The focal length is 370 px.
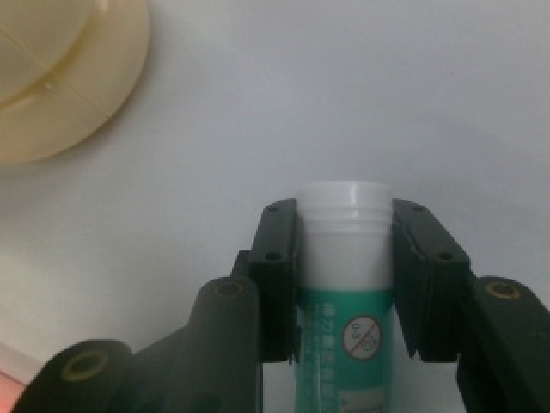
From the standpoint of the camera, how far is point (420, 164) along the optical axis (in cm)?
13.2

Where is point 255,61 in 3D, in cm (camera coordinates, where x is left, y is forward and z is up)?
(0.8, 15.1, 5.9)

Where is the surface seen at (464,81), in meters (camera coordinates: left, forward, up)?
(-0.073, 0.137, 0.048)

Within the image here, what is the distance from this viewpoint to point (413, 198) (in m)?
0.13

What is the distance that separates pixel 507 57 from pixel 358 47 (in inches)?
2.28

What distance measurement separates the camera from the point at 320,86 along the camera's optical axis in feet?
0.47

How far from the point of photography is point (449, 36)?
0.14 meters

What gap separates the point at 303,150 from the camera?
0.458 feet

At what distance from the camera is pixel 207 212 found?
0.457 ft

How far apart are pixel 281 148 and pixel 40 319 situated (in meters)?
0.10

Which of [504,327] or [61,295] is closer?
[504,327]

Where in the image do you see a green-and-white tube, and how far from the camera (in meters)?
[344,339], 0.072 meters

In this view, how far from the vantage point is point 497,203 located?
0.12 meters

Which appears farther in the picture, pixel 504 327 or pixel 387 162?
pixel 387 162

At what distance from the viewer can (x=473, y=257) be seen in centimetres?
12.2

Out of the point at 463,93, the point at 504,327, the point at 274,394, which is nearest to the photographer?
the point at 504,327
